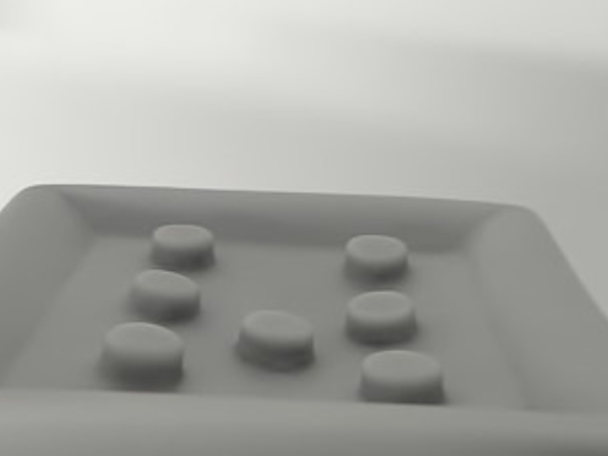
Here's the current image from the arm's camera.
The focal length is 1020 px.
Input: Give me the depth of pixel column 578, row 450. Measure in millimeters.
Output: 69 mm
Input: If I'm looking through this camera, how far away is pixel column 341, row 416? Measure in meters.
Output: 0.069 m
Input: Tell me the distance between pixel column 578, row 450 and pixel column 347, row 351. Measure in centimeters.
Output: 2.0 cm
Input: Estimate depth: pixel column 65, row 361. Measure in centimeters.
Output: 7.7 cm
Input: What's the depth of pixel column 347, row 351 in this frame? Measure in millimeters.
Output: 81 mm
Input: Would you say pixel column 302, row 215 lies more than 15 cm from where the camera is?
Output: no
